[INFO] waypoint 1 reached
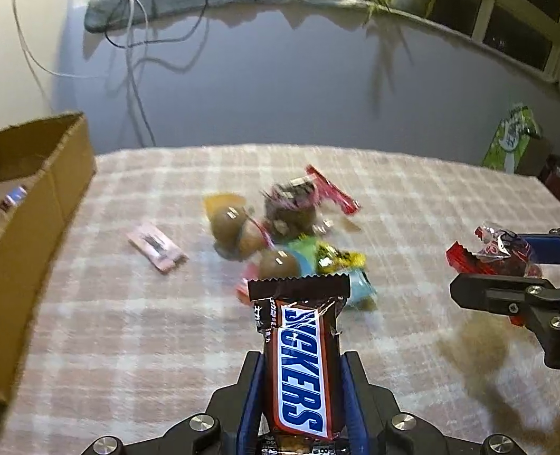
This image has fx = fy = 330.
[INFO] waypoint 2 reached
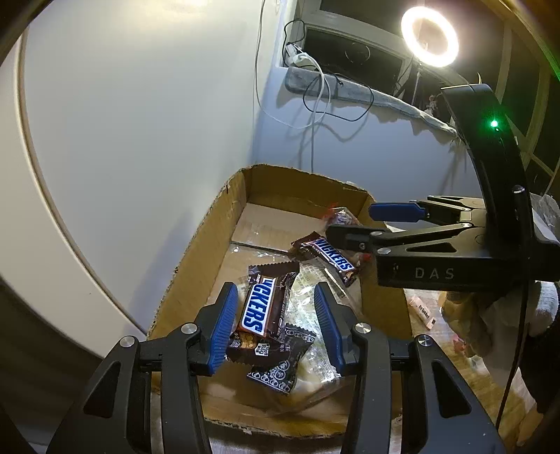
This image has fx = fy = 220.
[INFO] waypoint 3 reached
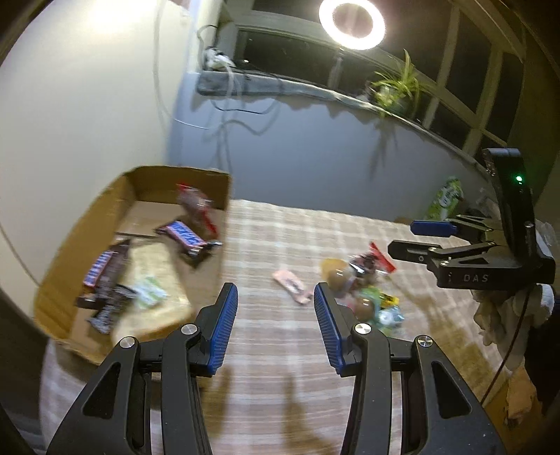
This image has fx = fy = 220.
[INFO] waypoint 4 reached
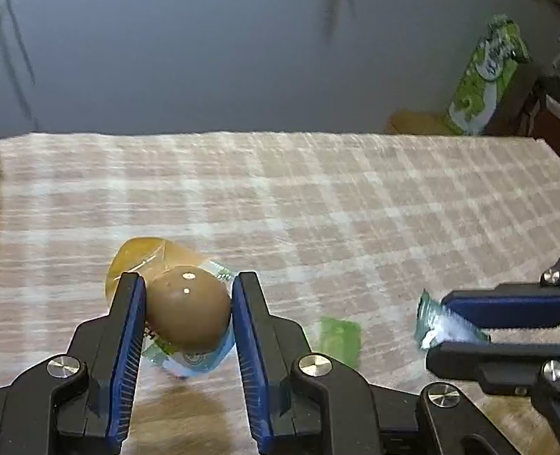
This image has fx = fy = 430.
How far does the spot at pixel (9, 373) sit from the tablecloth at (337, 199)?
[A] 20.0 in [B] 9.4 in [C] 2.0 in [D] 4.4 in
B

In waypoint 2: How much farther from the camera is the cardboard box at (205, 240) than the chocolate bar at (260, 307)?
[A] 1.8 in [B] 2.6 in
A

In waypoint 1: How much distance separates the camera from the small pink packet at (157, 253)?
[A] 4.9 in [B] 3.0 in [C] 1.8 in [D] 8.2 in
D

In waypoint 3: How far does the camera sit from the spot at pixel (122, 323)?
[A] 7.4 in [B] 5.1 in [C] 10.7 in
B

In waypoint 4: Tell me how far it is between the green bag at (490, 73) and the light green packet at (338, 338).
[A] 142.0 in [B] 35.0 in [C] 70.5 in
B

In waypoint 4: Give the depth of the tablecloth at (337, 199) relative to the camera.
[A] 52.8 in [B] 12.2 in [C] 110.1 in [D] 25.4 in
B

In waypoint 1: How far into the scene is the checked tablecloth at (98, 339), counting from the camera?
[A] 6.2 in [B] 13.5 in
A

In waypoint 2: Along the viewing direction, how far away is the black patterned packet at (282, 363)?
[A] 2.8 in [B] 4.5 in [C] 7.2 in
B

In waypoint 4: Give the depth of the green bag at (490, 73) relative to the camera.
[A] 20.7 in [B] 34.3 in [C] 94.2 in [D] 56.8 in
B

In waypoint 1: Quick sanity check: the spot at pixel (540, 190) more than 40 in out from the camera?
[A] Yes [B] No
B

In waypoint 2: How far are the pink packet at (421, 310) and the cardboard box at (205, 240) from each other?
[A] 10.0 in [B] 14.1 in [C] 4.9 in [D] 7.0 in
A

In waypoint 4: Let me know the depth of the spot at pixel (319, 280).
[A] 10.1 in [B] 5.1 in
A

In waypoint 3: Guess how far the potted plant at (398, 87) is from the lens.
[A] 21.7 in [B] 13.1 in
A

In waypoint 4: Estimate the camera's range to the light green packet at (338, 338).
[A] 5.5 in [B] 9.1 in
B

